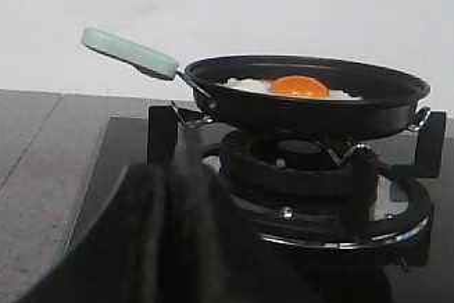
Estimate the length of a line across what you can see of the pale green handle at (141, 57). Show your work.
Real size ≈ 6.3 cm
Edge pixels: (84, 33), (177, 73)
Size in the image = √((177 − 84)² + (73 − 33)²) = 101 px
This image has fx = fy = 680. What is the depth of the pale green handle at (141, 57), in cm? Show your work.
Distance = focal length × real size ÷ size in the image = 680 × 6.3 ÷ 101 = 42.4 cm
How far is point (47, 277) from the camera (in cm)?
8.1
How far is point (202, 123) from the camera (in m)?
0.45
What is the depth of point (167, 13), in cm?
72.9
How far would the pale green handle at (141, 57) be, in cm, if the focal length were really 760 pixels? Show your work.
Distance = focal length × real size ÷ size in the image = 760 × 6.3 ÷ 101 = 47.4 cm
